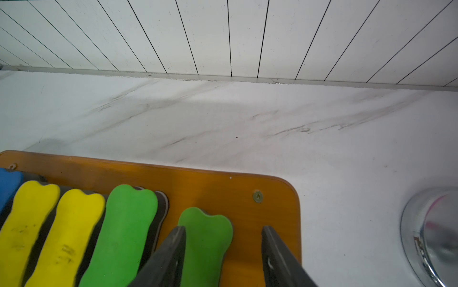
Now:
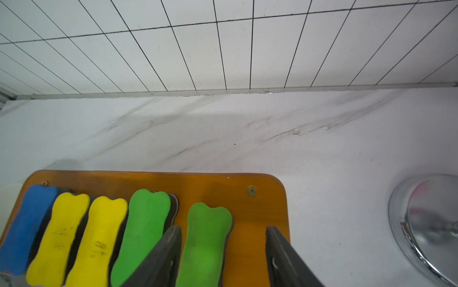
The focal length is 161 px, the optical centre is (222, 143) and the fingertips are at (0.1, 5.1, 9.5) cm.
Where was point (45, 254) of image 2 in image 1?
[1, 255]
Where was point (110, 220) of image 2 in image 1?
[81, 219]
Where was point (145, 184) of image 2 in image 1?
[130, 177]
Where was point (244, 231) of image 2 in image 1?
[245, 244]
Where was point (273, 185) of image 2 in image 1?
[285, 192]
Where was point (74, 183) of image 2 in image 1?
[47, 169]
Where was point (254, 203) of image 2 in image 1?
[260, 211]
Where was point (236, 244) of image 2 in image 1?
[234, 259]
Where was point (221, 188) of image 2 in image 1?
[221, 190]
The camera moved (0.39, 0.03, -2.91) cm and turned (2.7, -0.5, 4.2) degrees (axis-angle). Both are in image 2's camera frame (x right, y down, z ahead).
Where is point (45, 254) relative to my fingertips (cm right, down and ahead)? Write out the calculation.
In image 1: (1, 255)
Lens distortion: small
Corrected for the turn = (1, 255) rotated by (-2.7, 0.5, -4.2) degrees = (6, 282)
Shift in x = 6 - 45 = -39 px
Pixels from centre = 6 - 222 = -216 px
Depth = (focal length * move right - pixels from centre * move ahead) / shift = (161 * 0.39 - (-216) * (-2.91)) / (-39) = (62.79 - 628.56) / (-39) = -565.77 / (-39) = 14.5 cm
Right of the camera: about -16.1 cm
Down from the camera: about 9.4 cm
Offset = (right, down, depth) - fingertips = (-16.1, 9.4, 14.5) - (0.1, 5.1, 9.5) = (-16.2, 4.3, 5.0) cm
Would closing now pinch that exact spot? no
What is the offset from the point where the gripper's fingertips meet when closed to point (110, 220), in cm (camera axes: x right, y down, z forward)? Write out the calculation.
In image 1: (81, 219)
Lens distortion: small
Corrected for the turn = (81, 219) rotated by (-2.7, 0.5, -4.2) degrees = (86, 238)
Shift in x = 86 - 110 = -24 px
Pixels from centre = 86 - 222 = -136 px
Depth = (focal length * move right - pixels from centre * move ahead) / shift = (161 * 0.39 - (-136) * (-2.91)) / (-24) = (62.79 - 395.76) / (-24) = -332.97 / (-24) = 13.9 cm
Right of the camera: about -9.8 cm
Down from the camera: about 6.2 cm
Offset = (right, down, depth) - fingertips = (-9.8, 6.2, 13.9) - (0.1, 5.1, 9.5) = (-9.9, 1.1, 4.4) cm
Would closing now pinch that exact spot? no
